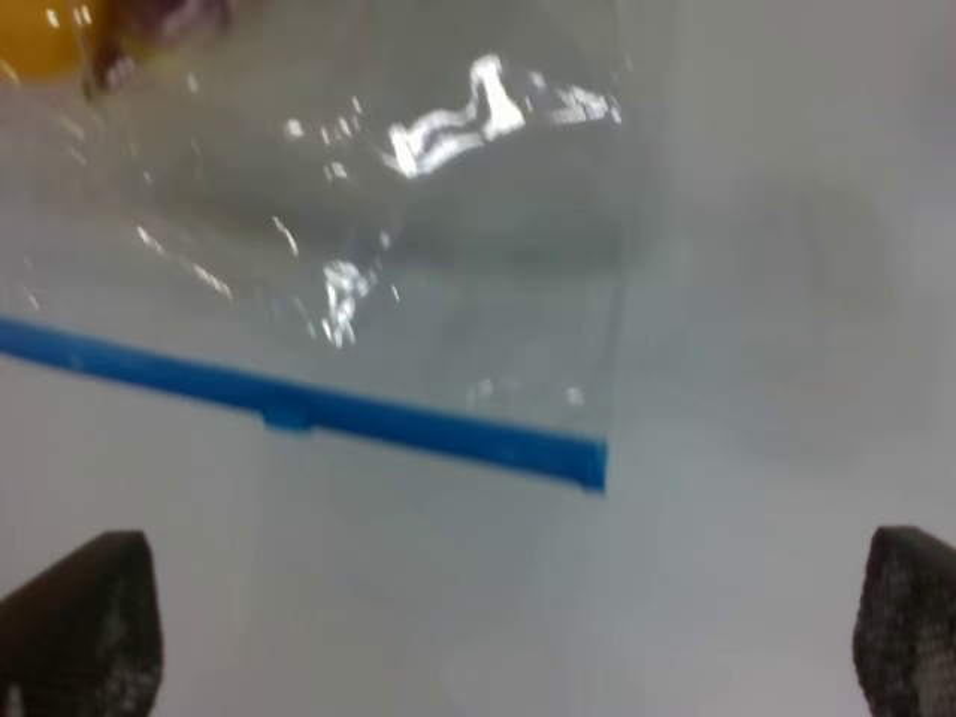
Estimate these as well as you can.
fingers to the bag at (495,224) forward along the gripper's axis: 13 centimetres
